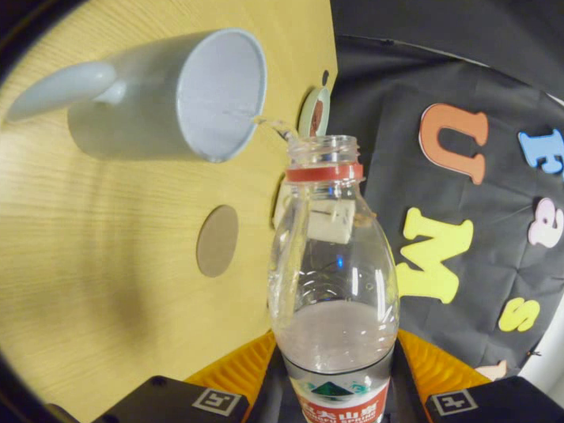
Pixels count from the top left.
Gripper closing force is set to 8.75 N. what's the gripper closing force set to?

8.75 N

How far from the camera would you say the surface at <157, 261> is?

252 mm.

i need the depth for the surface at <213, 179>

335 mm.

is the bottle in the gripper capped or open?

It's open, with no cap on.

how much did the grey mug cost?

Can't tell from the photo

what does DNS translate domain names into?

IP addresses

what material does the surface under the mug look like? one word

Wood

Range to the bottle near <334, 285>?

95 mm.

